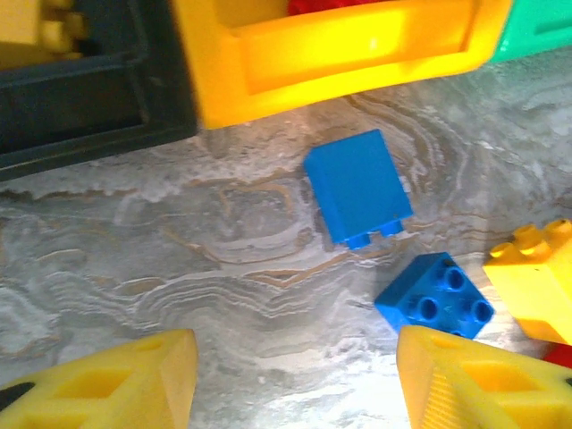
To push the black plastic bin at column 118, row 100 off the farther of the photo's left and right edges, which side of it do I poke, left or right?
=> Left
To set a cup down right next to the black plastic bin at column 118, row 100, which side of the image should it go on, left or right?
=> Left
